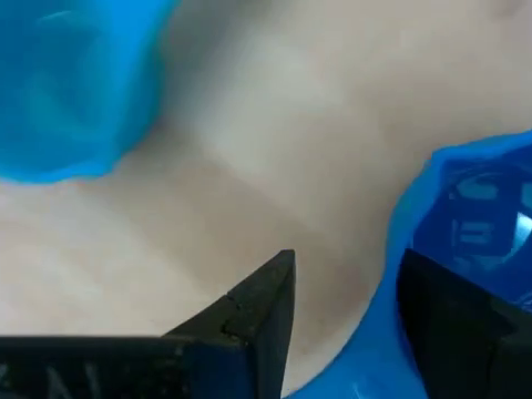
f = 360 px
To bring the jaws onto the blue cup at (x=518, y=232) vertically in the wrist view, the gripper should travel 6 millimetres up.
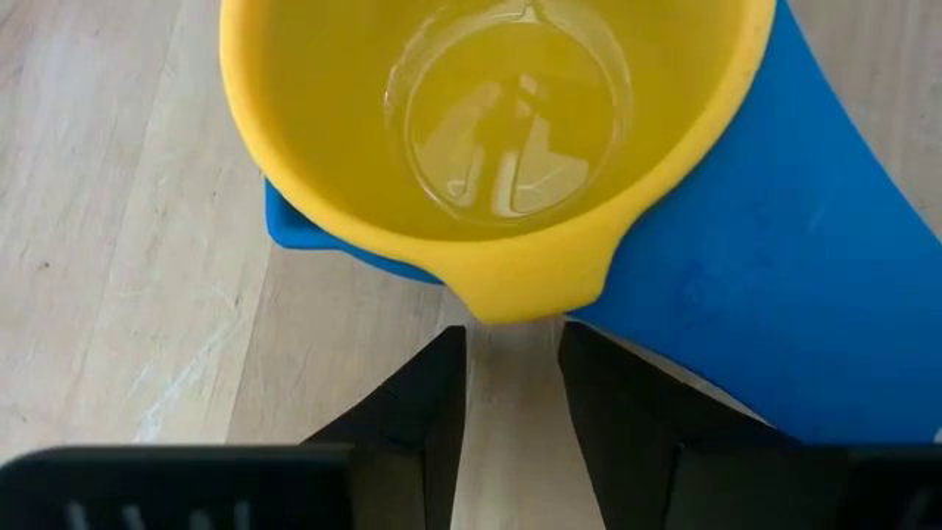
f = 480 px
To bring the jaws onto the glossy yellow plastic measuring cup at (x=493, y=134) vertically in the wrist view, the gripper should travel 48 millimetres up.
